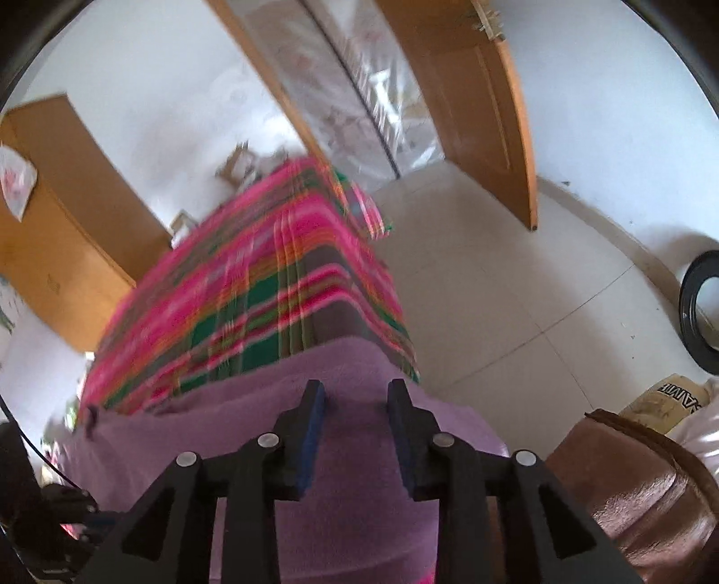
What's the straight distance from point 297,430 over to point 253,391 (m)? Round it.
0.08 meters
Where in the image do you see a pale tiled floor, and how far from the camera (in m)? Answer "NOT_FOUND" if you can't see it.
494,292, 0.93 meters
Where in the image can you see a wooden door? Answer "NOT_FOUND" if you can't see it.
472,103
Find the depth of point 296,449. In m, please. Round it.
0.07 meters
